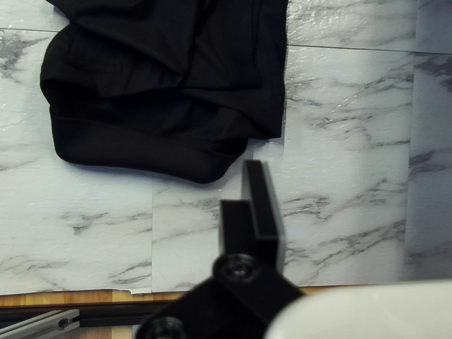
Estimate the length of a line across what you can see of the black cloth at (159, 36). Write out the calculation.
True size ≈ 22.9 cm
Edge pixels: (68, 25), (285, 53)
Size in pixels = √((285 - 68)² + (53 - 25)²) = 219 px
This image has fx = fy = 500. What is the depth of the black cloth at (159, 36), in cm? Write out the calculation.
Depth = focal length × true size / size in pixels = 500 × 22.9 / 219 = 52.3 cm
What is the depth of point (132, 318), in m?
0.533
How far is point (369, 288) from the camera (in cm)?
7.7
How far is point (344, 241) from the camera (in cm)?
58.6
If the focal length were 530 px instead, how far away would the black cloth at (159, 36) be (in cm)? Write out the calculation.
Depth = focal length × true size / size in pixels = 530 × 22.9 / 219 = 55.4 cm
